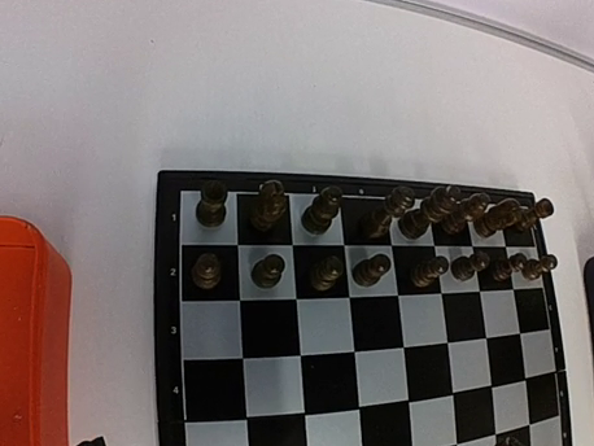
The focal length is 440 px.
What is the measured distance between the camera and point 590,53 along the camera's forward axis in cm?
48.7

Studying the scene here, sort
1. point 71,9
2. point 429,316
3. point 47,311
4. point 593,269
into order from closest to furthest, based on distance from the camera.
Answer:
point 47,311, point 429,316, point 71,9, point 593,269

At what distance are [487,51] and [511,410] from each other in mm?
335

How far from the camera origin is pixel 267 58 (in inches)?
12.63

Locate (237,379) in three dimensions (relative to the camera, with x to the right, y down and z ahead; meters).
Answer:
(-0.031, 0.082, 0.221)

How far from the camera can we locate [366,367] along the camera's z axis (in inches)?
9.42

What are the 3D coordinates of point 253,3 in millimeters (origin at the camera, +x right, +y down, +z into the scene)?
(-36, -185, 340)

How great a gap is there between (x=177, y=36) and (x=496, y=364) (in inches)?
12.90

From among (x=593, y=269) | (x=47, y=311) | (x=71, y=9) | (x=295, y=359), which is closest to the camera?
(x=47, y=311)

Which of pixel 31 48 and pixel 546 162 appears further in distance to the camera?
pixel 546 162

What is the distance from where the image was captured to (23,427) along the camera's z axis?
19.3 cm

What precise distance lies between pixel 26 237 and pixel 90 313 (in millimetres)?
57

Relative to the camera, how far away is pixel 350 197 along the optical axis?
276 mm

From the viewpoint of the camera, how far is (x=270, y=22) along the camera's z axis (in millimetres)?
336

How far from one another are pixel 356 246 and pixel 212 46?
186mm

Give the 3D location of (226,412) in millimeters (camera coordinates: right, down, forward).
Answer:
(-37, 99, 213)

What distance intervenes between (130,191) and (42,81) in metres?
0.117

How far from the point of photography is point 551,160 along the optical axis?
14.35 inches

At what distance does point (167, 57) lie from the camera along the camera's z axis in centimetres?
30.1

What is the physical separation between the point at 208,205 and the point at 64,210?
0.097m

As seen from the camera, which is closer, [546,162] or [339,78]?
[339,78]

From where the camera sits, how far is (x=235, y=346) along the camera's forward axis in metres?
0.227

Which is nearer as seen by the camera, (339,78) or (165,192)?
(165,192)
